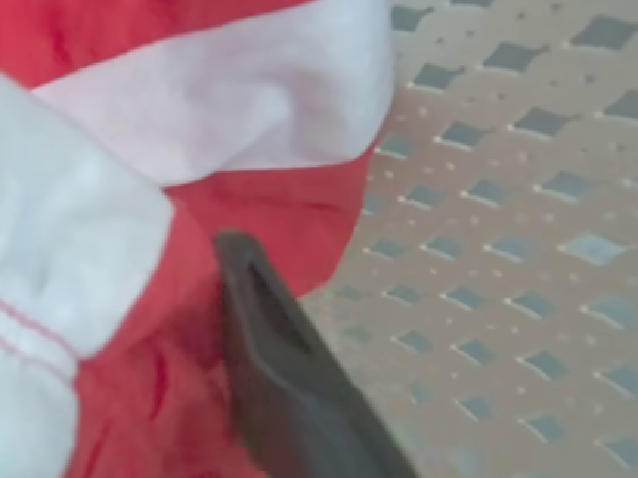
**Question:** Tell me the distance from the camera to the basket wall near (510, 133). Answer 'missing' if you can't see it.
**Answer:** 13.0cm

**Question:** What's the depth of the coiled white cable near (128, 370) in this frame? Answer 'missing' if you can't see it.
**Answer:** missing

